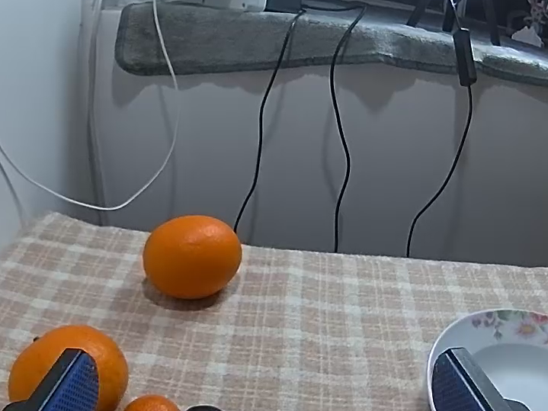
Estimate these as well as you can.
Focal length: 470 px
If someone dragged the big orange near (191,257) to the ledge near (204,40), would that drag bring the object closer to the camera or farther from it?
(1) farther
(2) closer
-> (1)
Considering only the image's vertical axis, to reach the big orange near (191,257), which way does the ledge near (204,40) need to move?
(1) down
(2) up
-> (1)
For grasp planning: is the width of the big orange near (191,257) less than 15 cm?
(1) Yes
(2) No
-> (1)
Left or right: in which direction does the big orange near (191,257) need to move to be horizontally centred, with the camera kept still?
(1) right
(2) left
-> (1)
